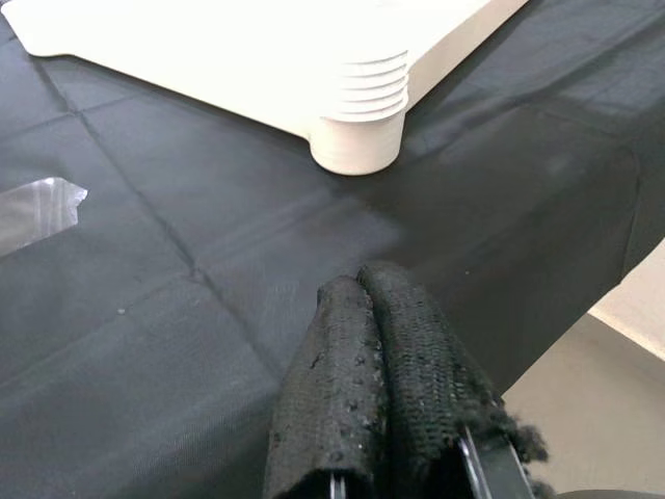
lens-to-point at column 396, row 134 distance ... 22.8 cm
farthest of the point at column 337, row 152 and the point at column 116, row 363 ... the point at column 337, row 152
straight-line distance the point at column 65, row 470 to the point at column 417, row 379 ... 13.4 cm
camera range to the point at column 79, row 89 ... 32.1 cm
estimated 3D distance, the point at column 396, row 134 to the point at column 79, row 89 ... 25.2 cm
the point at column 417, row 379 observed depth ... 6.1 cm
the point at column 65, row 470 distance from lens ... 13.6 cm
